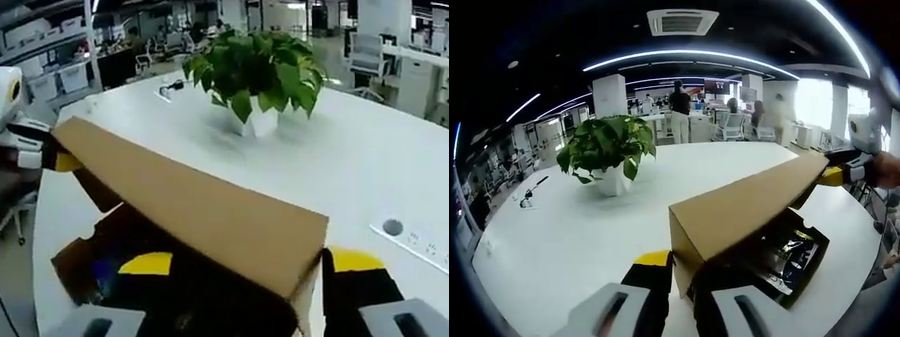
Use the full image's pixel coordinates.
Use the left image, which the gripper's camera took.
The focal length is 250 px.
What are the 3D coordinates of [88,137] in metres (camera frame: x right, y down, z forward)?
(-0.132, -0.026, 0.209)

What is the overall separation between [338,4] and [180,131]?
229.79 inches

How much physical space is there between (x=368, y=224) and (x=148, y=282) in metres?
0.401

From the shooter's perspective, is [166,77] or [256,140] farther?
[166,77]

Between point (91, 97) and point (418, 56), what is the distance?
3258 mm

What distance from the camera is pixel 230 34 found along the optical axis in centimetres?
57.2

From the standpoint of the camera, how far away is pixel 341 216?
0.396 m

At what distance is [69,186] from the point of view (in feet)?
1.885

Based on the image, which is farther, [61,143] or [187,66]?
[187,66]

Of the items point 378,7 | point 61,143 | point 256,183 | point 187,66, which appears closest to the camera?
point 61,143

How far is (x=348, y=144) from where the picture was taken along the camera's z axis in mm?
590

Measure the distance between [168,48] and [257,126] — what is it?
5.750 m

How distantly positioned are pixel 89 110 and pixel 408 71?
310.7cm

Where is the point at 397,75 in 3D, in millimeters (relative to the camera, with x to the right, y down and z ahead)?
(2378, -1242, 2587)

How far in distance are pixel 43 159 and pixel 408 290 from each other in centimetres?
50.8

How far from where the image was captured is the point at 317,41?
4818mm

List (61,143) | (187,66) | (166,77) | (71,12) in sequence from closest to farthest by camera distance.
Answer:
1. (61,143)
2. (187,66)
3. (166,77)
4. (71,12)

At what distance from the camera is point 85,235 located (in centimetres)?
42.6

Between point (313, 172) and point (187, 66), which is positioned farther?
point (187, 66)

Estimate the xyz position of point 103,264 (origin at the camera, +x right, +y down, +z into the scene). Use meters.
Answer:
(-0.184, 0.147, 0.319)

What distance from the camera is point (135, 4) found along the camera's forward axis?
4889 millimetres

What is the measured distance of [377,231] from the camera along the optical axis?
348mm

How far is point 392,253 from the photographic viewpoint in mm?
305
